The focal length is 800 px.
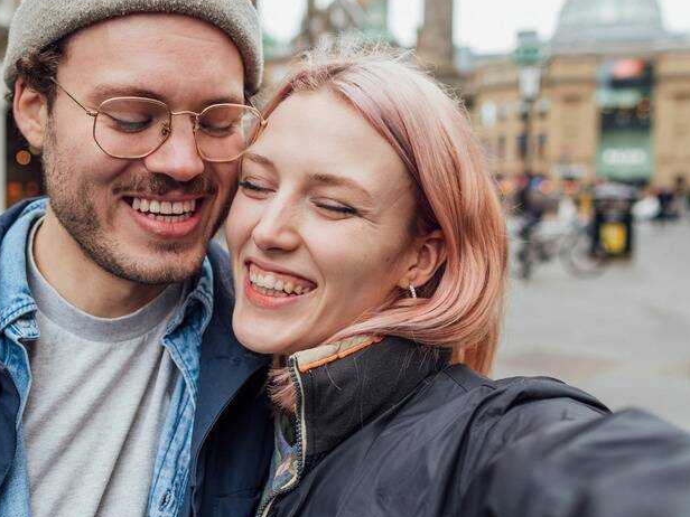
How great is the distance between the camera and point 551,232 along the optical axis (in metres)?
16.6

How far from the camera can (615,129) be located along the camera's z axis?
8084cm

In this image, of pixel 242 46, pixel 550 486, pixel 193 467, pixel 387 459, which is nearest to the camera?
pixel 550 486

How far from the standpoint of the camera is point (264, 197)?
5.51 feet

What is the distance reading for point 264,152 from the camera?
64.4 inches

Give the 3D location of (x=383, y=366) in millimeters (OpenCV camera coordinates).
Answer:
(65, 187, 1397)

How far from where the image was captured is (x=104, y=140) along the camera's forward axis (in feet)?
5.28

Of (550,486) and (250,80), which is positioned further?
(250,80)

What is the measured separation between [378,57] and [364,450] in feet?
2.82

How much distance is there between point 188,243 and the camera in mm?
1687

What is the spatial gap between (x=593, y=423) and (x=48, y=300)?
3.80 ft

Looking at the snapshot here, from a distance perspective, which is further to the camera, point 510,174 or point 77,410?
point 510,174

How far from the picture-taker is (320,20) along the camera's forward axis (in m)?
12.6

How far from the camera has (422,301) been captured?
62.6 inches

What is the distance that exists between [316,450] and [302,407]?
74 millimetres

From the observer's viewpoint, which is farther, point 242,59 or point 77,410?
point 242,59

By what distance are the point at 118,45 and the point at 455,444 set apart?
106cm

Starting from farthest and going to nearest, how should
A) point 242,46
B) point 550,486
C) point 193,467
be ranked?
point 242,46, point 193,467, point 550,486

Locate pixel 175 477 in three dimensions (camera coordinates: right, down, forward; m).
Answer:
(-0.33, 0.42, 1.52)

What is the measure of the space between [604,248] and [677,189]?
1608 inches

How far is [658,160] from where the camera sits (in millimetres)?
80915

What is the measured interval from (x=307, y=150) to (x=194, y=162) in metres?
0.25

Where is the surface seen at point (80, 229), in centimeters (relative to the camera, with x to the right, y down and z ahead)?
(-56, -6, 163)
